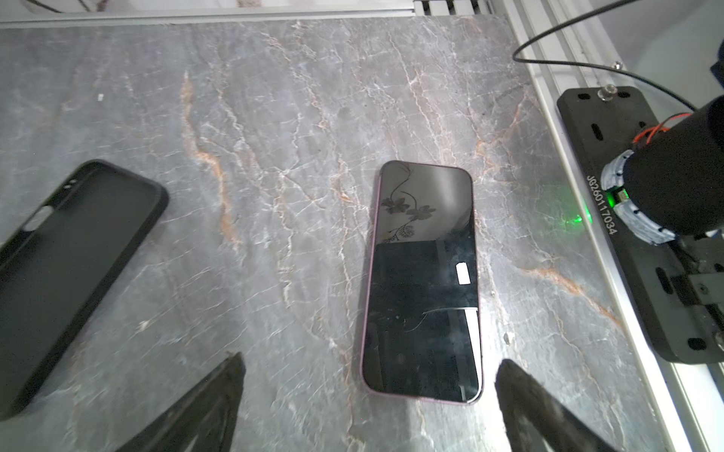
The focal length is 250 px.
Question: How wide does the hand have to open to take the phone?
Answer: 7.6 centimeters

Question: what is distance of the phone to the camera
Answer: 16.9 centimeters

